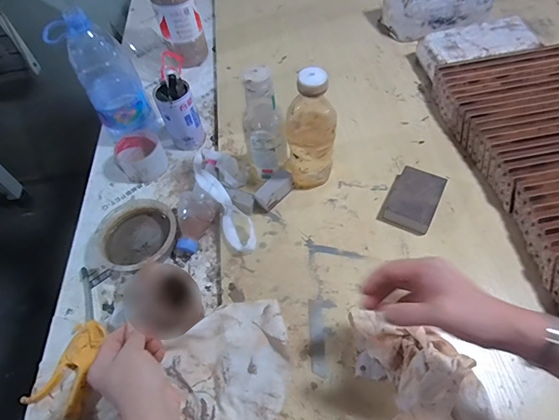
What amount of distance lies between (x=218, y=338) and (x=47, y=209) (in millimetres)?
1669

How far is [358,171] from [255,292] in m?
0.277

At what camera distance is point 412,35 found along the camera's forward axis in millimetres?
852

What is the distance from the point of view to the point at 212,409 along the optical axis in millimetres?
466

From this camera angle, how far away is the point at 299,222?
2.015ft

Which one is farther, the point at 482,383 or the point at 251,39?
the point at 251,39

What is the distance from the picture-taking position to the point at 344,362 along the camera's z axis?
489 millimetres

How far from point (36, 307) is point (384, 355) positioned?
158.6 cm

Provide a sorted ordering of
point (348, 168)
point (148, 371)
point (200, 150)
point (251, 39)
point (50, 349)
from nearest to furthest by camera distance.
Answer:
1. point (148, 371)
2. point (50, 349)
3. point (348, 168)
4. point (200, 150)
5. point (251, 39)

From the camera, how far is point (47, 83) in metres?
1.595

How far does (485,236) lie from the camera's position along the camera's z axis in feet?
1.895

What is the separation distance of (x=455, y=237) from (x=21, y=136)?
70.98 inches

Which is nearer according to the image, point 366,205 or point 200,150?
point 366,205

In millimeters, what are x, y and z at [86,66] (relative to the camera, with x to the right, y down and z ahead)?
(-321, -238, 637)

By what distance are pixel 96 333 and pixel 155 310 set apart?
117mm

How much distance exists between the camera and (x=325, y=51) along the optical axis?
2.861 feet

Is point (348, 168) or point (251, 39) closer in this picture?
point (348, 168)

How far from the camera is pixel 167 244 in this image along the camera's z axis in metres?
0.587

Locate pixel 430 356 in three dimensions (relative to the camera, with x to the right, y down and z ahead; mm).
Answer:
(175, 170, 446)

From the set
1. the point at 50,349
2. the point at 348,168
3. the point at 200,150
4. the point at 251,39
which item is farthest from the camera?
the point at 251,39

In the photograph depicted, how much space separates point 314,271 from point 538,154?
38.9 centimetres

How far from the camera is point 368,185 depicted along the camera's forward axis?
0.645m

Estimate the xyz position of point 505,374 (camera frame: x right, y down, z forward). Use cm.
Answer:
(27.8, 20.2, 47.3)
